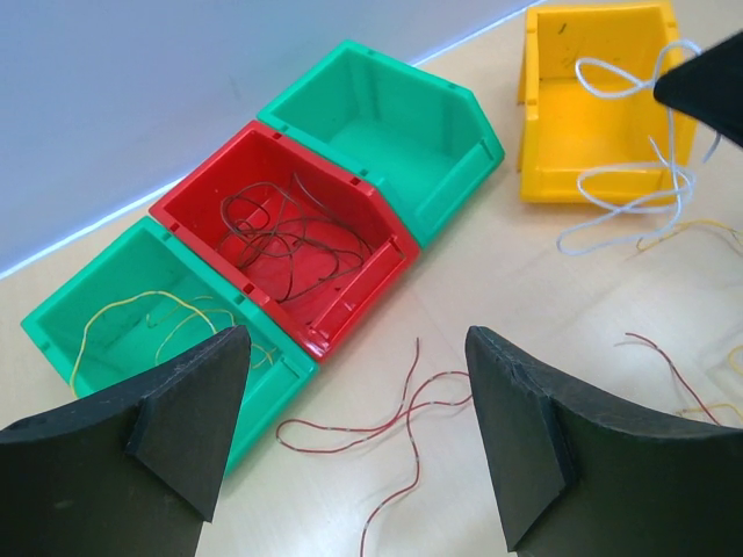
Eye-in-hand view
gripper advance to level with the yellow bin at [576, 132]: 29.6 cm
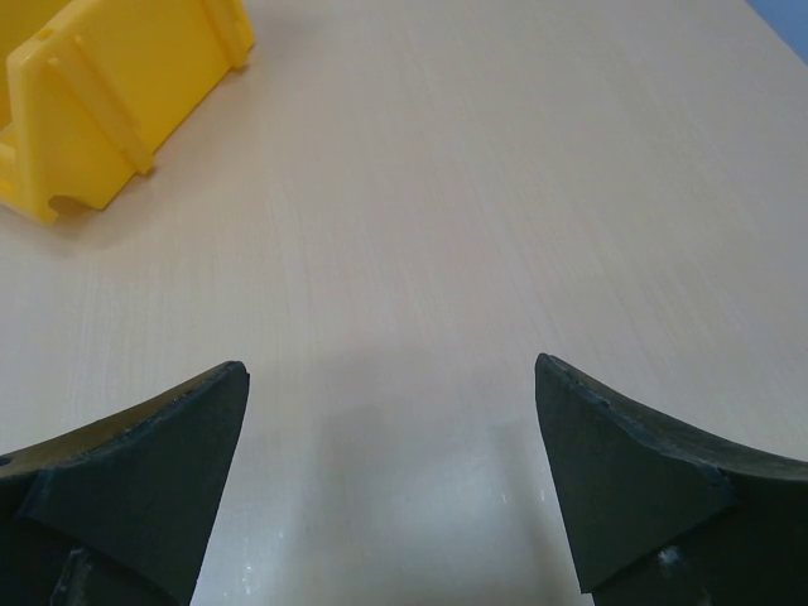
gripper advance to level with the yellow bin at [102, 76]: 14.4 cm
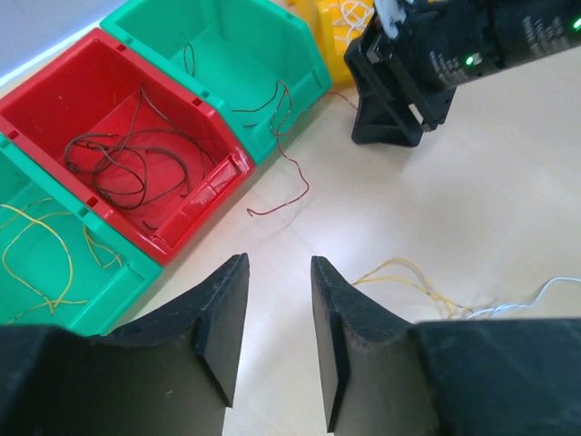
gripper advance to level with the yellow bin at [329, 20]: 28.2 cm
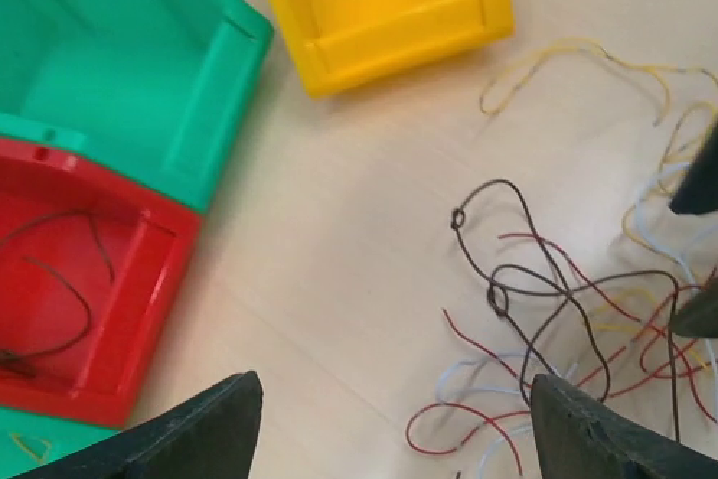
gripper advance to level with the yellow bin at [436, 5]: 23.0 cm
